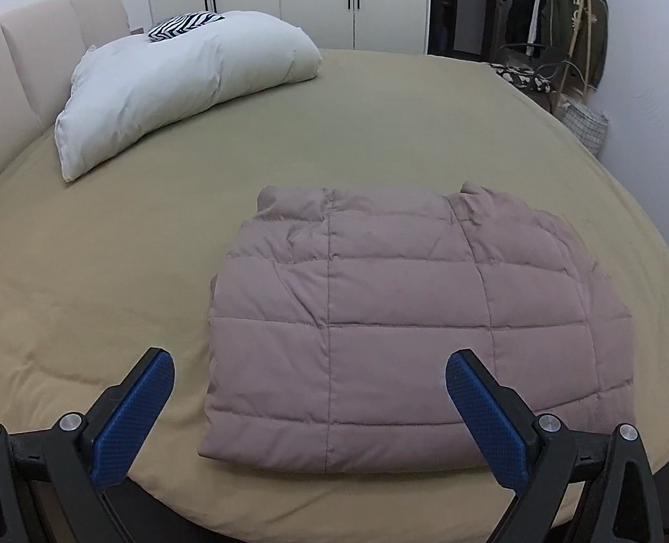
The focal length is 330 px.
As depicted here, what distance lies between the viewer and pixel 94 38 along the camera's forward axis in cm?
94.4

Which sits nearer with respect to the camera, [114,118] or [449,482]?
[449,482]

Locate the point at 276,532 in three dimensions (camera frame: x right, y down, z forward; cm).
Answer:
(-4.1, 20.5, 19.5)

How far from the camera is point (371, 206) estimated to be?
1.223ft

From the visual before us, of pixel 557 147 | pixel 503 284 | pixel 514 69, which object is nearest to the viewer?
pixel 503 284

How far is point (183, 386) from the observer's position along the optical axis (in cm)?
26.3

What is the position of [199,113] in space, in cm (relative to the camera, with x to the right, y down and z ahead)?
(-32.9, -38.9, 69.8)

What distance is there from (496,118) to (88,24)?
5.694ft

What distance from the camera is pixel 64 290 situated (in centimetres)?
33.6

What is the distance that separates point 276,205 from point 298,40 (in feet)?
2.399

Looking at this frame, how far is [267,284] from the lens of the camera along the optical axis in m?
0.292

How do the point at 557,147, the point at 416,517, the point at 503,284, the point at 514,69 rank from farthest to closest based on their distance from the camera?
the point at 514,69, the point at 557,147, the point at 503,284, the point at 416,517

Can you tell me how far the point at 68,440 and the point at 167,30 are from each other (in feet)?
3.467

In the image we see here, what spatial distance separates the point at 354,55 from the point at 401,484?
50.46 inches

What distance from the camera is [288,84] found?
0.810 m

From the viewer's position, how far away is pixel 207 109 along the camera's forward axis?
711 mm

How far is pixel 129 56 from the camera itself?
0.600m

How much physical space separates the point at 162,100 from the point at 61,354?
2.062 ft

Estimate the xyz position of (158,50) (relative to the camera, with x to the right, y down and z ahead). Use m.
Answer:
(-0.440, -0.563, 0.612)

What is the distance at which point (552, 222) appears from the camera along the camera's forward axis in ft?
1.156

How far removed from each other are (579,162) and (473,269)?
50.7cm

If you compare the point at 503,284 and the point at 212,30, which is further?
the point at 212,30
